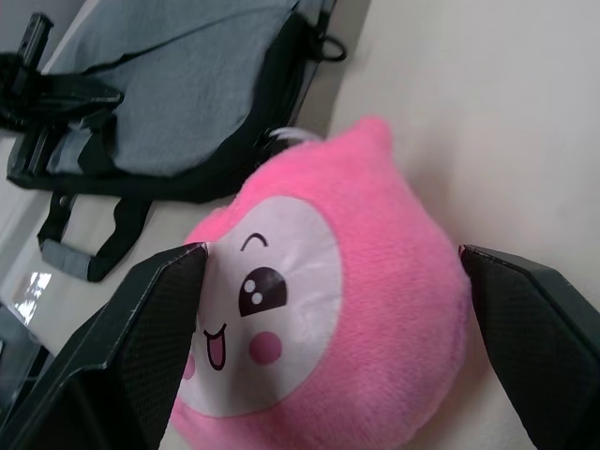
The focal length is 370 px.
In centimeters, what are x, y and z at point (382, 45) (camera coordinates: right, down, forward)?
(3.8, -8.0, 16.3)

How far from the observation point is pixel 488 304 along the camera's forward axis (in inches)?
3.31

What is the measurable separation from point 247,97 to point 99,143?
0.13 metres

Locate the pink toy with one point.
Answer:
(322,308)

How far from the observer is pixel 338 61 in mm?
176

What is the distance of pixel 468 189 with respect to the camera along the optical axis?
11.3 centimetres

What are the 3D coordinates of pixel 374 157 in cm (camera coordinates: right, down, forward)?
(2.0, -1.7, 9.6)

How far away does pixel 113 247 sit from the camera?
223 mm

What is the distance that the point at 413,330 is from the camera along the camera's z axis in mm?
76

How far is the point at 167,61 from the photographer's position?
21.5 centimetres

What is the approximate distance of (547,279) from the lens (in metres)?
0.07

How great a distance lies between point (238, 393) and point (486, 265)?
6.5cm

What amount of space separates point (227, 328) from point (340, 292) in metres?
0.03

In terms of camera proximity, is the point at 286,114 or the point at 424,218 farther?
the point at 286,114

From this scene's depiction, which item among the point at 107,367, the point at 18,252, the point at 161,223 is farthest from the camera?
the point at 18,252

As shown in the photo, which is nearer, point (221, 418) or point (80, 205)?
point (221, 418)

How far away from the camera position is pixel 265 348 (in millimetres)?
84
